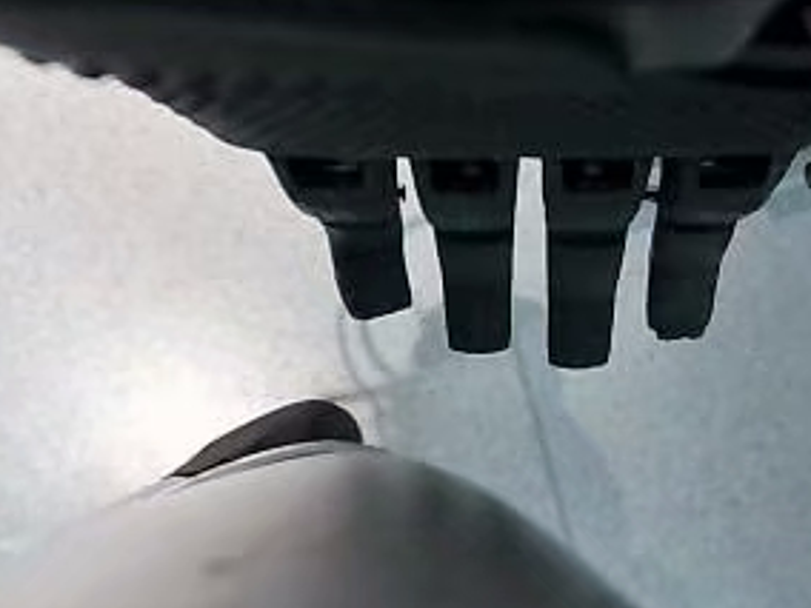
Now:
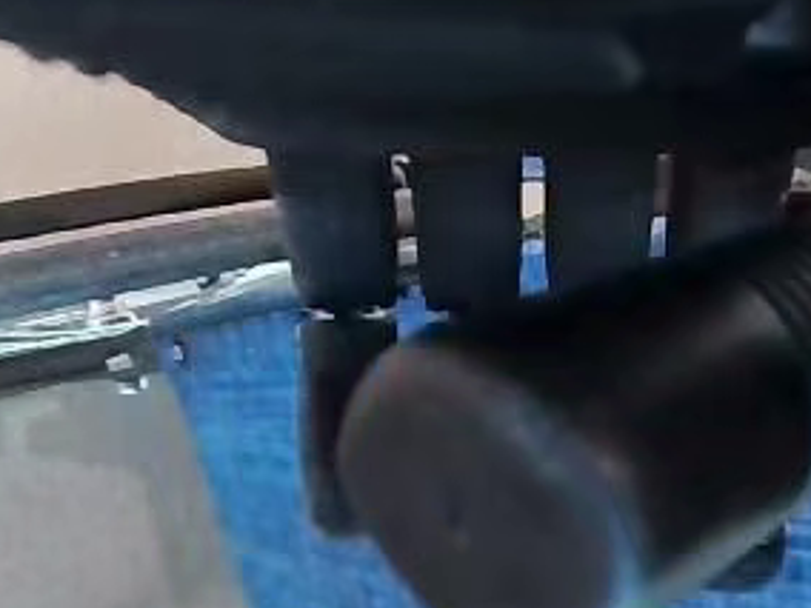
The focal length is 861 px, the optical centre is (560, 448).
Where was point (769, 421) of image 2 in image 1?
moved
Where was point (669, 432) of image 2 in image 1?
moved
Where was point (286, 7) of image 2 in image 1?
on the gripper
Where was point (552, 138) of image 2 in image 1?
on the gripper
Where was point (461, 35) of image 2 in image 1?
on the gripper
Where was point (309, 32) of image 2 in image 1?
on the gripper
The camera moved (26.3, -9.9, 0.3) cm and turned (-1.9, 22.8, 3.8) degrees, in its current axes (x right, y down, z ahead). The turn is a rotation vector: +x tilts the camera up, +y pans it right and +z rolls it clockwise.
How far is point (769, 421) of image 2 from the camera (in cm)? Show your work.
Match in image 1: it moved, so can't triangulate
Estimated depth: about 7.4 cm
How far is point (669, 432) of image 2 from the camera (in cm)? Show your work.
Match in image 1: it moved, so can't triangulate
Estimated depth: about 7.2 cm
